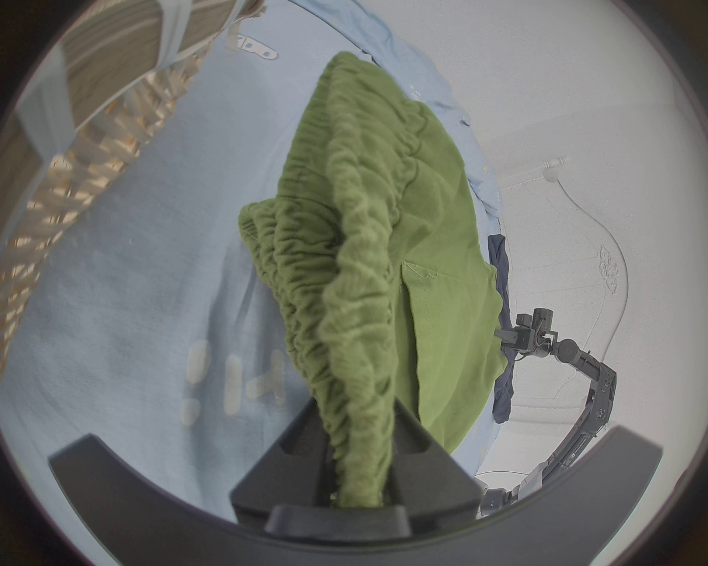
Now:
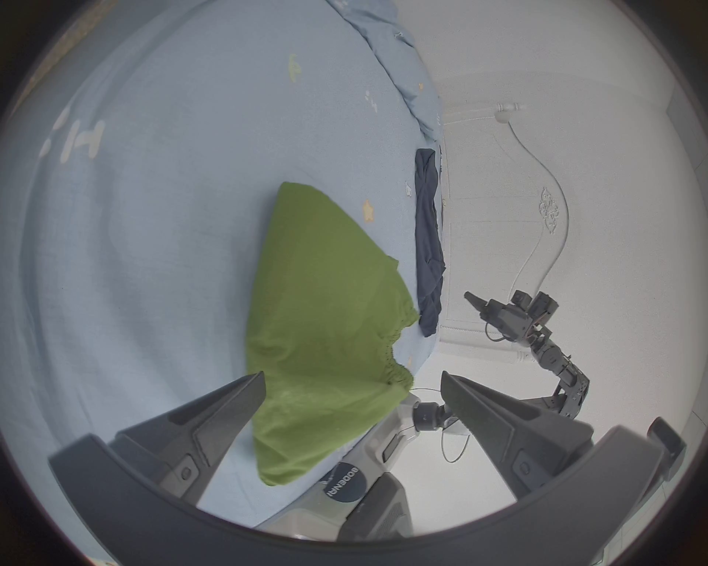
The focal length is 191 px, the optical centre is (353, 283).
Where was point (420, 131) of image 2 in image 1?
[485, 212]
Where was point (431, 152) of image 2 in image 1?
[501, 237]
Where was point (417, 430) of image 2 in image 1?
[483, 515]
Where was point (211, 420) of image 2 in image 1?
on the gripper
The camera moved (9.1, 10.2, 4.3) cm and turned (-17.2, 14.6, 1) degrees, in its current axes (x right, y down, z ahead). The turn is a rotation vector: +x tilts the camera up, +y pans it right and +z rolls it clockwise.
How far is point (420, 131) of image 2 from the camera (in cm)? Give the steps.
Match in image 1: (485, 212)
Lens distortion: too large to triangulate
Estimated depth ≈ 58.0 cm
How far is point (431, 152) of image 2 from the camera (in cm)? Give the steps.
Match in image 1: (501, 237)
Lens distortion: too large to triangulate
Estimated depth ≈ 50.4 cm
